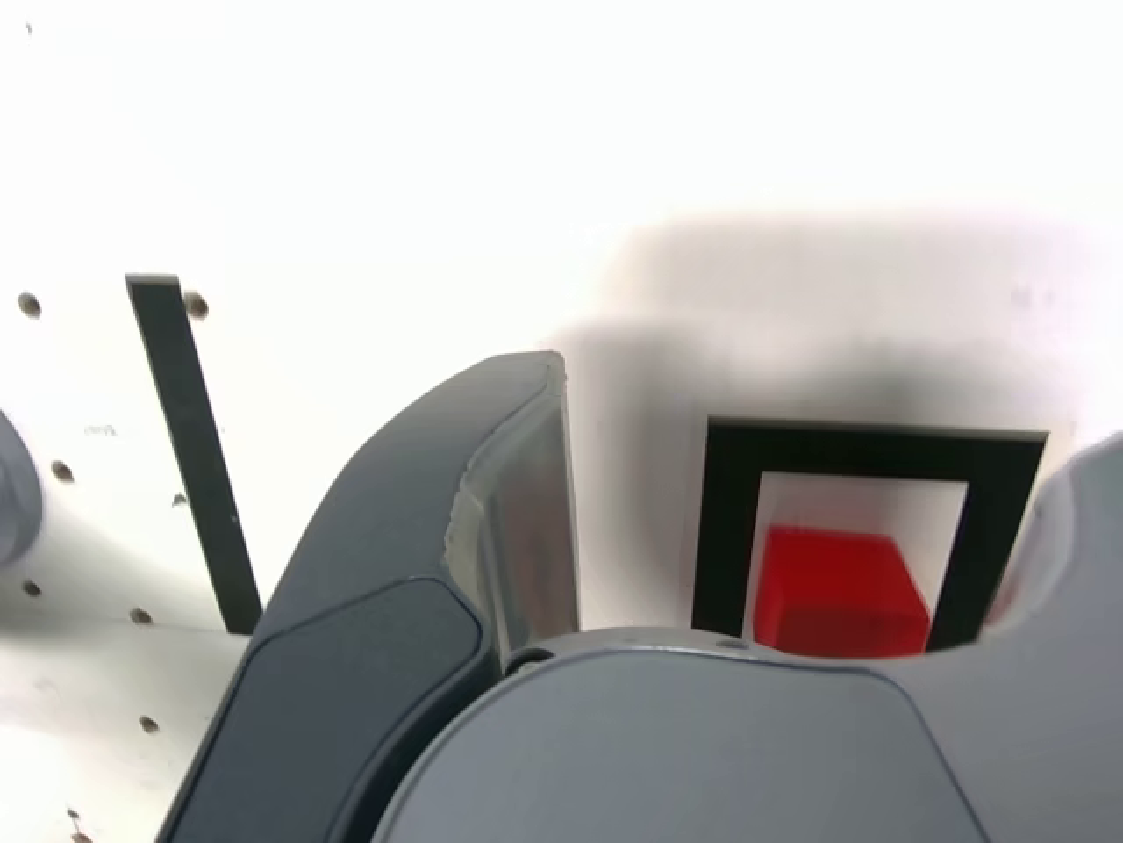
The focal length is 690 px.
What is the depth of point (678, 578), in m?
0.238
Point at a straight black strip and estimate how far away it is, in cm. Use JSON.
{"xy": [153, 294], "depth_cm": 22.6}
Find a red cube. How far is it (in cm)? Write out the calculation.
Position in the image: (836, 592)
Edge pixels: (759, 587), (923, 603)
Apparent size = √((923 − 759)² + (603 − 587)²) = 165 px
Actual size ≈ 4.6 cm
Depth = focal length × actual size ÷ apparent size = 690 × 4.6 ÷ 165 = 19.2 cm
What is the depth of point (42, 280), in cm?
23.0
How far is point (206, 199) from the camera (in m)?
0.210
